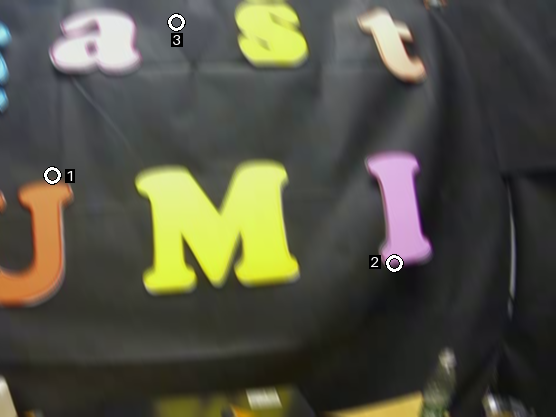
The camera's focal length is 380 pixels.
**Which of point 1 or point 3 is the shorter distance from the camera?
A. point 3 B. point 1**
B

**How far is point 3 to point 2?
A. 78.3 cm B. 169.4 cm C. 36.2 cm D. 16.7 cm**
A

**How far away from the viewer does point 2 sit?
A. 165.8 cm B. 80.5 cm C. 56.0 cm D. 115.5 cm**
B

